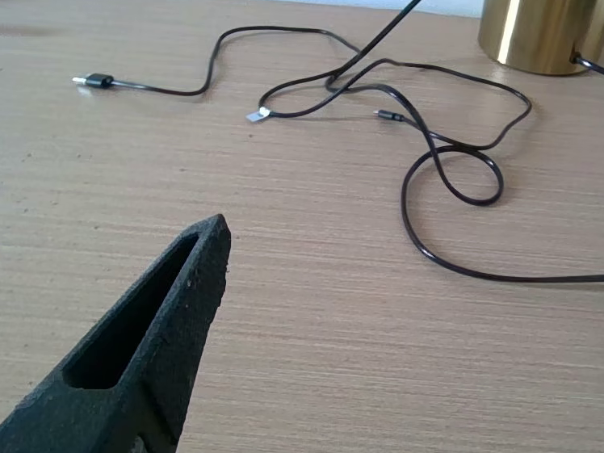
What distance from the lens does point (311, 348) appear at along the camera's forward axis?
295 mm

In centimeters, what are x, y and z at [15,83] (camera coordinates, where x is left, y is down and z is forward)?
(24.2, -12.2, 50.0)

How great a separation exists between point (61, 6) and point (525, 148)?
502 mm

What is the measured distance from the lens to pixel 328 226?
1.182 feet

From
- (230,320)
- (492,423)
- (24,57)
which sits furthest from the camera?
(24,57)

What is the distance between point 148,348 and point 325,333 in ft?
0.737

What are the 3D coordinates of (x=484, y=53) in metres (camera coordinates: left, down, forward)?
(-0.186, -0.177, 0.518)

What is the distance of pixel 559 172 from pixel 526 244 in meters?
0.087

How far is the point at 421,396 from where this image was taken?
0.267 metres

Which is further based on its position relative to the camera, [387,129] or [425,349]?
[387,129]

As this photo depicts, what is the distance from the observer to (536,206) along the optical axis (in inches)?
14.29

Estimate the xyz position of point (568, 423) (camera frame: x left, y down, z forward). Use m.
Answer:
(-0.137, 0.102, 0.249)

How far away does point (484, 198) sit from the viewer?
1.222ft

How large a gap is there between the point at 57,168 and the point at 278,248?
183mm

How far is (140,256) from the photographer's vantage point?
0.350m

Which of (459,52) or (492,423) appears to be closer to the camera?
(492,423)

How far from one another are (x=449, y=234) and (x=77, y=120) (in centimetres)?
31.1

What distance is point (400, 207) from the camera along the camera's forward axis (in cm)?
37.0

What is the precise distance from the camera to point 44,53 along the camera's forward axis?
1.762 ft

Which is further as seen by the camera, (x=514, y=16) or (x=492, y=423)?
(x=514, y=16)

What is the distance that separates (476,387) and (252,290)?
0.471 feet

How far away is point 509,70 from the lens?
494 mm

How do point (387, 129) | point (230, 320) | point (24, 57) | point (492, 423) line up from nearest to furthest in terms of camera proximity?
point (492, 423) → point (230, 320) → point (387, 129) → point (24, 57)
